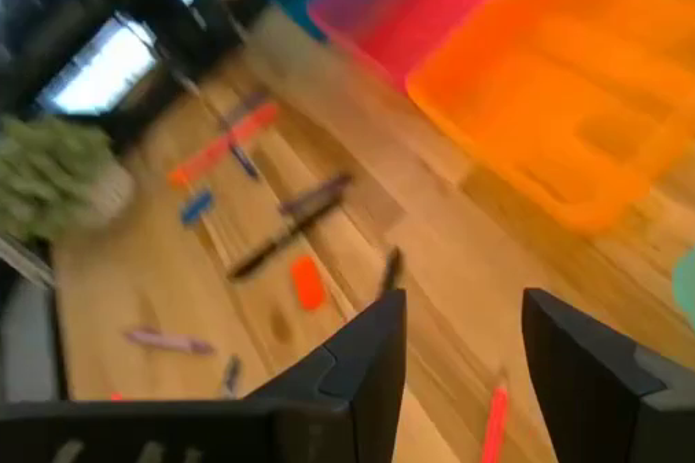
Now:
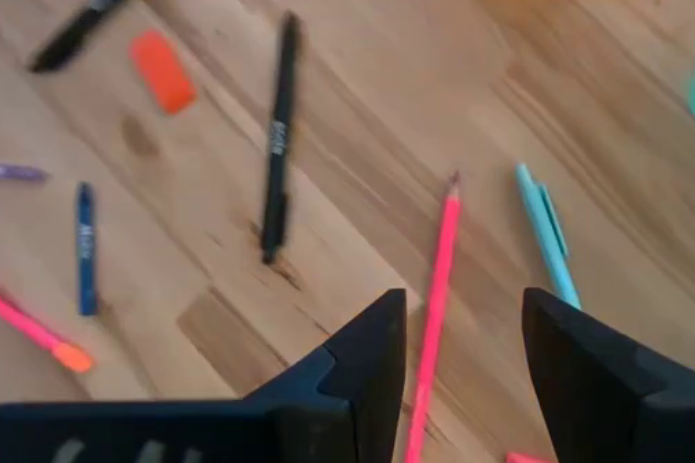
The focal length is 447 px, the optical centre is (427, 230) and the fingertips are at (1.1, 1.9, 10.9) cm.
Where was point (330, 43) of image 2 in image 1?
[421, 270]
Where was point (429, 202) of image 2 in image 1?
[485, 395]
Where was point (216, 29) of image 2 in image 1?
[347, 258]
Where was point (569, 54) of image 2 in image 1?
[591, 282]
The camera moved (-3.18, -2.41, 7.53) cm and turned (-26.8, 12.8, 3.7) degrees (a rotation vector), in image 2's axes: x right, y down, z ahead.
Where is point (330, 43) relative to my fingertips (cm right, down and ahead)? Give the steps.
In image 1: (421, 270)
Lens distortion: small
Without the rotation = (421, 270) rotated by (26.8, -12.8, -3.7) degrees = (309, 53)
Shift in x = 309 − 330 = -21 px
Pixels from centre = 309 − 427 = -118 px
Depth = (focal length × move right − pixels from centre × move ahead) ÷ shift = (447 × (-3.18) − (-118) × 7.53) ÷ (-21) = (-1421.46 − (-888.54)) ÷ (-21) = -532.92 ÷ (-21) = 25.4 cm
Right of the camera = (x − centre x) × depth ÷ focal length = (330 − 427) × 25.4 ÷ 447 = -5.5 cm
Down from the camera = (y − centre y) × depth ÷ focal length = (43 − 230) × 25.4 ÷ 447 = -10.6 cm
Offset = (right, down, depth) − fingertips = (-5.5, -10.6, 25.4) − (1.1, 1.9, 10.9) = (-6.6, -12.5, 14.5) cm
Between the fingers? no
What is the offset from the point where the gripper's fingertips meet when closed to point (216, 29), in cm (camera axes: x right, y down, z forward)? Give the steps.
In image 1: (347, 258)
Lens distortion: small, but the parallax is too slight for a reliable depth
Depth by eye ≈ 27.0 cm
Right of the camera ≈ -12.9 cm
Down from the camera ≈ -12.3 cm
Offset = (right, down, depth) − fingertips = (-12.9, -12.3, 27.0) − (1.1, 1.9, 10.9) = (-14.0, -14.2, 16.1) cm
Between the fingers? no
